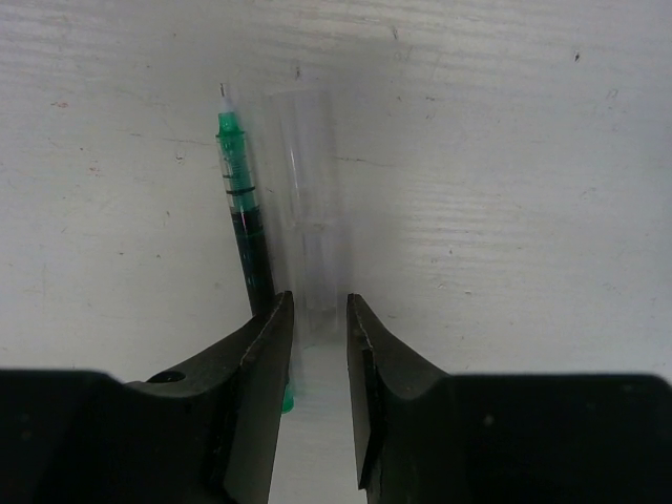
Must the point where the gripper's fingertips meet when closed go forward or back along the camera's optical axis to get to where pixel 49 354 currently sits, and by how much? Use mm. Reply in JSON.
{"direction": "forward", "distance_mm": 21}

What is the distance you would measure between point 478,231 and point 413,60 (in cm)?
5.9

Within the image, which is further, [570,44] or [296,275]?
[296,275]

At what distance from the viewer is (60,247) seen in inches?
5.92

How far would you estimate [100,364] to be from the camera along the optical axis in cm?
17.1

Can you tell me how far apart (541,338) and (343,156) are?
102 mm

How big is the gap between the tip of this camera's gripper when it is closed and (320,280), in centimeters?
0.8

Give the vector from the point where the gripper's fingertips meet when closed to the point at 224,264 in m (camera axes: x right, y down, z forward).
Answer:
(-0.035, -0.014, 0.001)

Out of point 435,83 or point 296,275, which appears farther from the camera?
point 296,275

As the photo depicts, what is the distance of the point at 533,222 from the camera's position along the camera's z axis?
0.14 metres

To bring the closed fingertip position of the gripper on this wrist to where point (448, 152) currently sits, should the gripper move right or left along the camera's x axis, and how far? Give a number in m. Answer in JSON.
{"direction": "right", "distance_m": 0.042}

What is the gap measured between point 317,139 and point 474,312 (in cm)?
8.5

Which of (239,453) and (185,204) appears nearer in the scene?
(239,453)

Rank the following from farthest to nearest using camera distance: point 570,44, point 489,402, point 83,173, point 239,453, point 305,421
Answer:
point 305,421, point 83,173, point 570,44, point 239,453, point 489,402

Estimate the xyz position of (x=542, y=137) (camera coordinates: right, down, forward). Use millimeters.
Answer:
(65, -38, 128)

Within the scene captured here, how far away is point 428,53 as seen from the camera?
12.0 cm

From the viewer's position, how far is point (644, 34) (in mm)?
116

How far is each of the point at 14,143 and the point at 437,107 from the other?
0.14 metres

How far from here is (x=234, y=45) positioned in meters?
0.12

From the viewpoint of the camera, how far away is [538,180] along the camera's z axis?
0.13 metres

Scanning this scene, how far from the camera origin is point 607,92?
122 mm

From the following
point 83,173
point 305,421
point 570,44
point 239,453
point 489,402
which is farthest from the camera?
point 305,421

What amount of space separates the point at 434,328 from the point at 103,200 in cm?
12.8

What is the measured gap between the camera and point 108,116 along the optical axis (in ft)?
0.43

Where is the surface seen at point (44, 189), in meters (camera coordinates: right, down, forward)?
(-0.102, -0.024, 0.142)

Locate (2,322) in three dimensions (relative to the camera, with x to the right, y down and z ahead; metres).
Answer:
(-0.135, 0.026, 0.165)

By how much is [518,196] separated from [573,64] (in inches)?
1.62
